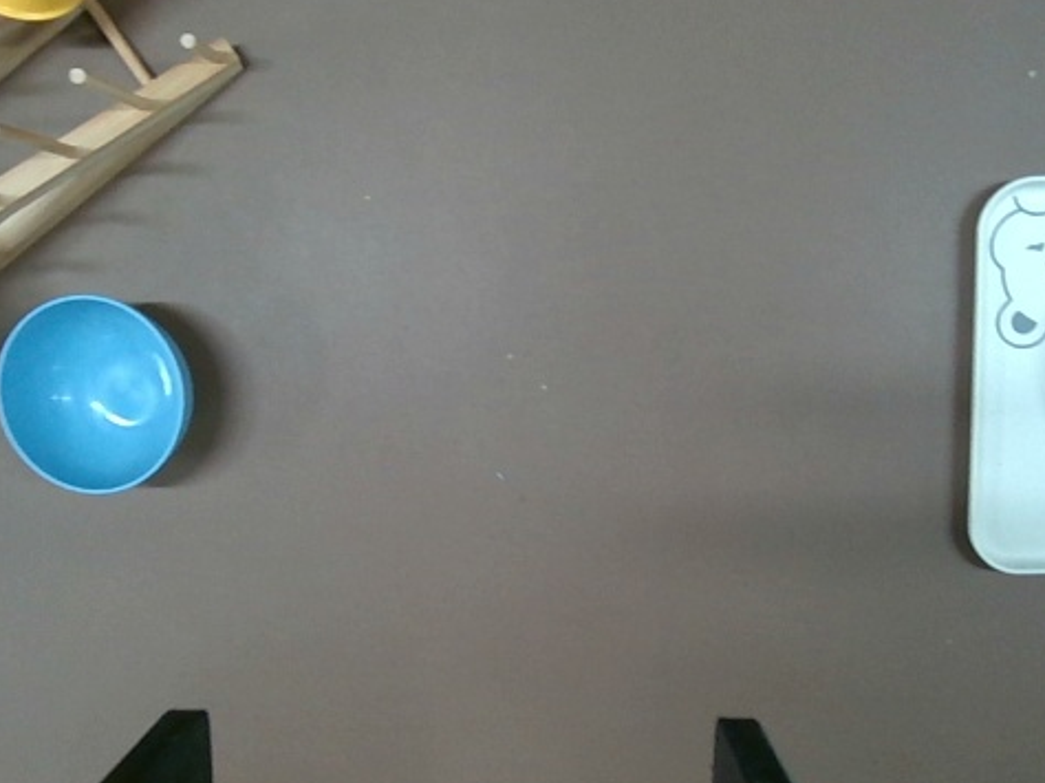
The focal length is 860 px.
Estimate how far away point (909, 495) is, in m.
0.60
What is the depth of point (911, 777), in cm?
62.0
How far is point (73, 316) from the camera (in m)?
0.58
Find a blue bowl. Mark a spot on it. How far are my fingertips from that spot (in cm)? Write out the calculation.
Where the fingertips would meet: at (464, 760), depth ≈ 16.4 cm
Blue bowl: at (93, 378), depth ≈ 61.0 cm
Forward = object depth - fingertip depth = 61.0 - 16.4 = 44.6 cm
Right of the fingertips ≈ -29.4 cm
Down from the fingertips ≈ -10.5 cm
Total distance = √(forward² + right² + down²) = √(44.6² + (-29.4)² + (-10.5)²) = 54.4 cm
